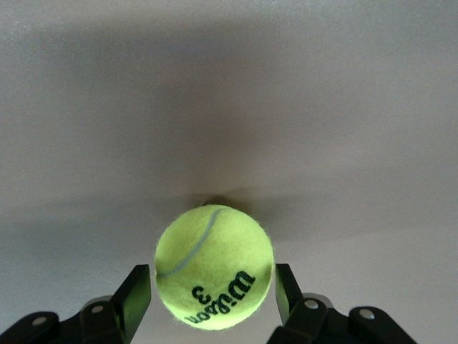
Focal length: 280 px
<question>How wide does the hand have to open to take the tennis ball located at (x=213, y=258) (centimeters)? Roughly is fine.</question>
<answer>~6 centimeters</answer>
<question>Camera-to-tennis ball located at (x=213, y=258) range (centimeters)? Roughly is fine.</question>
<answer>~13 centimeters</answer>
